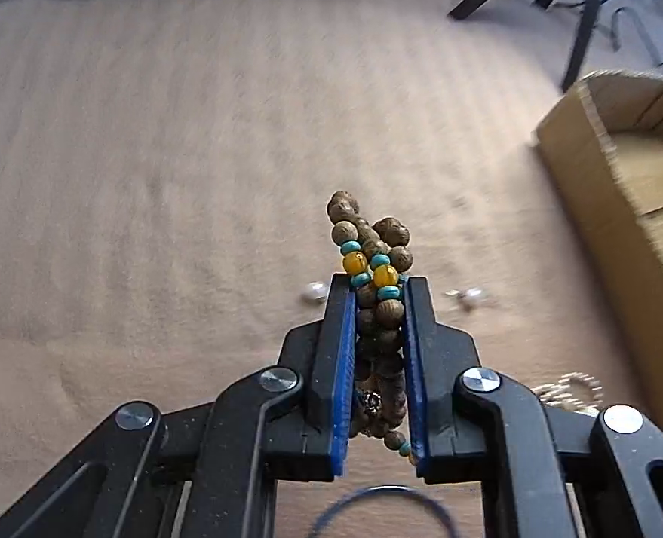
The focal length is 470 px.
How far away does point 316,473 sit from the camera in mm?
72

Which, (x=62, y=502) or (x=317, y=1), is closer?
(x=62, y=502)

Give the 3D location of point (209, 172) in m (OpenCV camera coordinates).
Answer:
(-0.068, -0.051, 0.246)

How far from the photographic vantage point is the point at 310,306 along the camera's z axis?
22.9cm

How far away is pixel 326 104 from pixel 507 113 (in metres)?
0.137

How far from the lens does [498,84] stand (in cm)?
32.3

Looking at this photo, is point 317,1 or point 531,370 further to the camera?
point 317,1

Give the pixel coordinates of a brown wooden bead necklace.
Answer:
(369, 246)

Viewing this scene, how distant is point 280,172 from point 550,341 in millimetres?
181

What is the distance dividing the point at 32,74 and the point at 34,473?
0.238 meters

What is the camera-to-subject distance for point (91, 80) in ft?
0.823

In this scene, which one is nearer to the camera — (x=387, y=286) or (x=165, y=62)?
(x=387, y=286)

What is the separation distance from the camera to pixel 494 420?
0.072 metres

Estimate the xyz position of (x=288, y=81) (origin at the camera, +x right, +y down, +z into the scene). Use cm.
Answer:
(-2.9, -12.0, 28.1)

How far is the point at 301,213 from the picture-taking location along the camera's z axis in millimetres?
247

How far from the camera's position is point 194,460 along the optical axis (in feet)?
0.237

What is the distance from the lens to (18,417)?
0.177 meters

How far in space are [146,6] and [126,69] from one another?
6.8 centimetres
